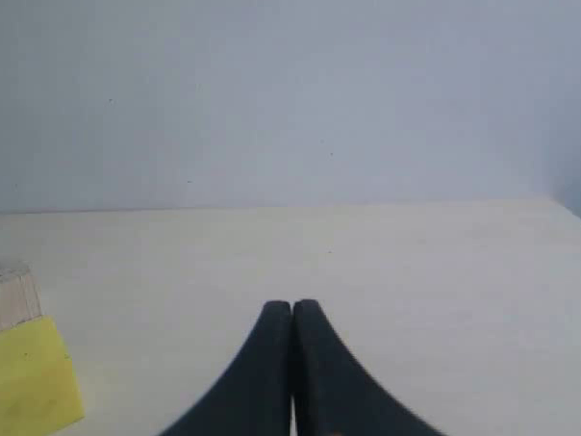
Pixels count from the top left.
**Question:** the depth at the spot at (28,133)?
1. 26.2 inches
2. 13.4 inches
**Answer:** 1

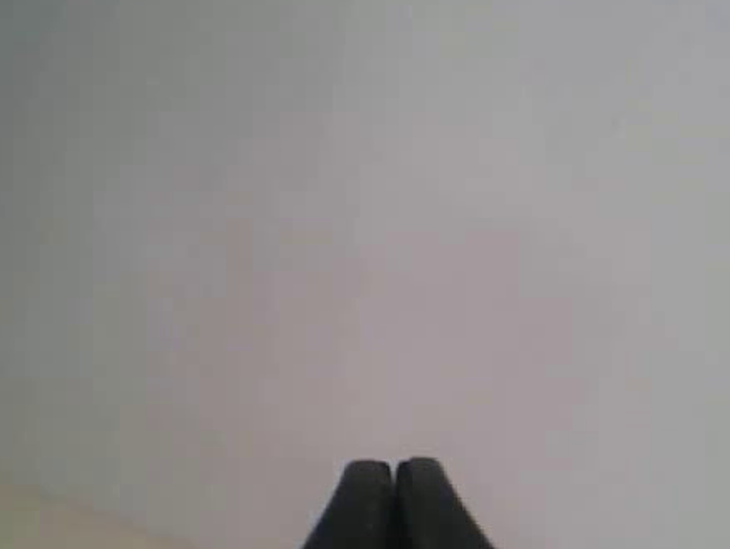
**Question:** the depth at the spot at (34,19)?
1. 22.6 inches
2. 40.7 inches
3. 7.0 inches
4. 12.5 inches
**Answer:** 1

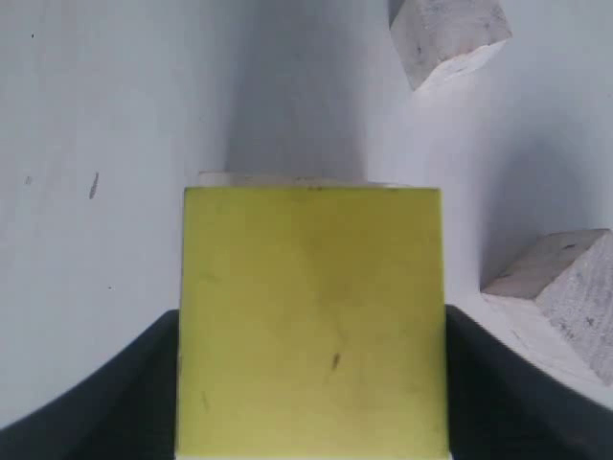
**Question:** the depth at the spot at (268,340)?
1. 5.8 inches
2. 3.8 inches
3. 1.7 inches
4. 2.5 inches
**Answer:** 2

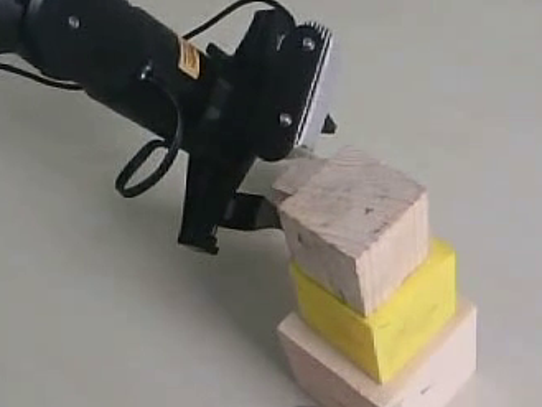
**Question:** the depth at the spot at (61,231)?
1. 25.9 inches
2. 12.2 inches
**Answer:** 1

